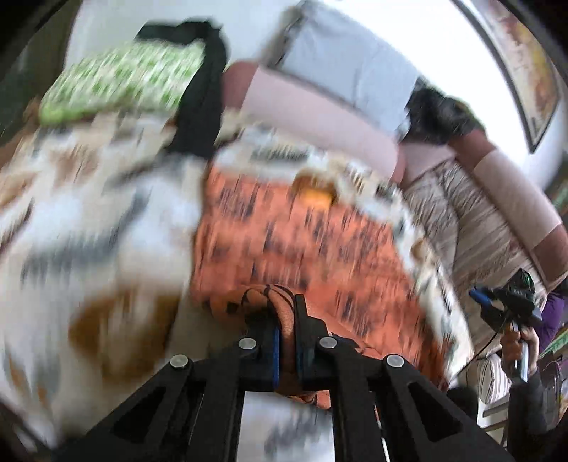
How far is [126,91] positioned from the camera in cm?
29.9

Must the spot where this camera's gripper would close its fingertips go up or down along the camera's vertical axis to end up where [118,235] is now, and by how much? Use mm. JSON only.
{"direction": "up", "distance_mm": 46}

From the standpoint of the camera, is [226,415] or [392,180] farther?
[392,180]

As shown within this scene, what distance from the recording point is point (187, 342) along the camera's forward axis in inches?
7.98

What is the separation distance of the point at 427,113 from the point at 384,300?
927 millimetres

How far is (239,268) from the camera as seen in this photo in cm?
27.3

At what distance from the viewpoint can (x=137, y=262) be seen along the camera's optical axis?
0.21 m

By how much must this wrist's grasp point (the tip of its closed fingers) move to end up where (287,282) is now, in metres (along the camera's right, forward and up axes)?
(0.006, 0.159, -0.017)

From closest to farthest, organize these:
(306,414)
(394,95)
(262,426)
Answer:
(262,426) → (306,414) → (394,95)

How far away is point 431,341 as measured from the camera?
1.139 feet

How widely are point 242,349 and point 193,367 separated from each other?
0.066ft

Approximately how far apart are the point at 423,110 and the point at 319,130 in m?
0.60

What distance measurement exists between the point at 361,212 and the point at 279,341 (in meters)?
0.50

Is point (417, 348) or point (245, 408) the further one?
point (417, 348)

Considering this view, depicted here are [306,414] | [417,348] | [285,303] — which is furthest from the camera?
[417,348]

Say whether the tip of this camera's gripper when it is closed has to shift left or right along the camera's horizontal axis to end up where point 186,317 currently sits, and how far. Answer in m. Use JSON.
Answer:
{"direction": "left", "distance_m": 0.109}

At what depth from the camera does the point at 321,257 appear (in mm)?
353

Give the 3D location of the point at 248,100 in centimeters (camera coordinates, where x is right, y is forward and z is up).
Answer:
(-10.3, 54.2, 42.7)

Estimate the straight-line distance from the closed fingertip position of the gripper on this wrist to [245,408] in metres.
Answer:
0.16

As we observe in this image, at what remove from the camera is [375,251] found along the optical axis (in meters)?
0.44

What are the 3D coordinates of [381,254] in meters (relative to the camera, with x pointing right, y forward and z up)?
(0.217, 0.447, -0.023)

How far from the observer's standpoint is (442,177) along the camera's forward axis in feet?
2.37

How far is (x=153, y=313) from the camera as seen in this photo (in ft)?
0.64

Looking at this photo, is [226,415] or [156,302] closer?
[226,415]

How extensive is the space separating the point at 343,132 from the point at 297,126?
0.17 metres

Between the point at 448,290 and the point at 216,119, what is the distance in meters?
0.85

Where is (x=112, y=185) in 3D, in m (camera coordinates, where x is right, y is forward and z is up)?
(-0.284, 0.270, 0.097)
